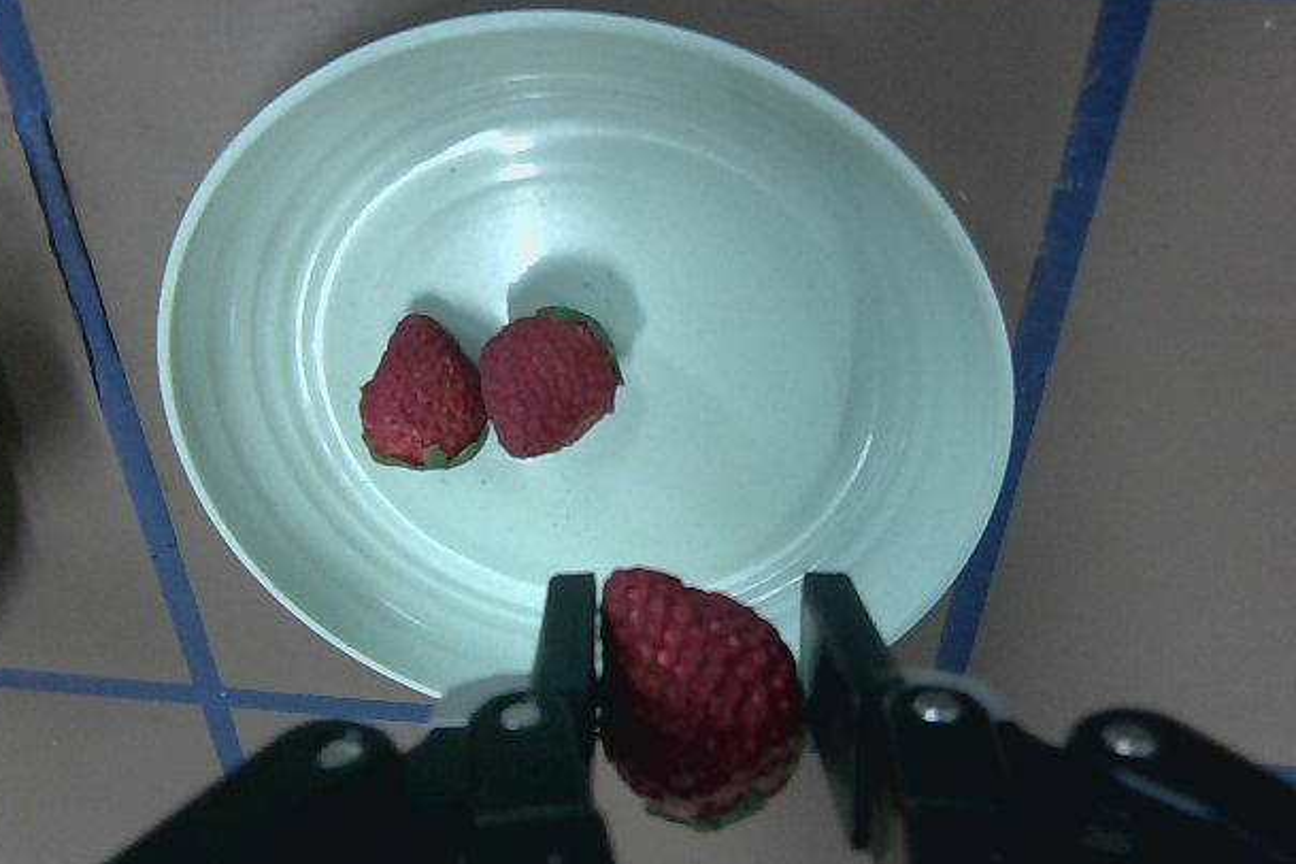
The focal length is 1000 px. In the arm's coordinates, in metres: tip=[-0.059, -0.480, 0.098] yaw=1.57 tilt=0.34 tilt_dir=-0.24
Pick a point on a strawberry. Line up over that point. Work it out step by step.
Strawberry: pixel (703, 705)
Going straight down, the gripper lands at: (703, 626)
Gap right in the image ≈ 0.000 m
Gap up in the image ≈ 0.013 m, ignoring height (the point only appears below the landing spot because of the viewpoint)
Image right, in the arm's axes = (cos(yaw), sin(yaw)) = (cos(1.57), sin(1.57)) = (0.001, 1.000)
Image up, in the arm's axes = (-sin(yaw), cos(yaw)) = (-1.000, 0.001)
Move = gap right * image right + gap up * image up = 0.000 * (0.001, 1.000) + 0.013 * (-1.000, 0.001) = (-0.013, 0.000) m
New position = tip + move = (-0.059, -0.480) + (-0.013, 0.000) = (-0.072, -0.480) m
Distance to move = sqrt((-0.013)^2 + 0.000^2) = 0.013 m
Lined up before moving (within 0.02 m)? 0.013 < 0.02, so yes
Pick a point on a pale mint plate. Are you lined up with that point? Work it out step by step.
Pale mint plate: pixel (484, 169)
Going straight down, the gripper lands at: (703, 626)
Gap right in the image ≈ -0.051 m
Gap up in the image ≈ 0.045 m
Image right, in the arm's axes = (cos(yaw), sin(yaw)) = (cos(1.57), sin(1.57)) = (0.001, 1.000)
Image up, in the arm's axes = (-sin(yaw), cos(yaw)) = (-1.000, 0.001)
Move = gap right * image right + gap up * image up = -0.051 * (0.001, 1.000) + 0.045 * (-1.000, 0.001) = (-0.045, -0.051) m
New position = tip + move = (-0.059, -0.480) + (-0.045, -0.051) = (-0.104, -0.531) m
Distance to move = sqrt((-0.045)^2 + (-0.051)^2) = 0.068 m
Lined up (within 0.02 m)? 0.068 >= 0.02, so no
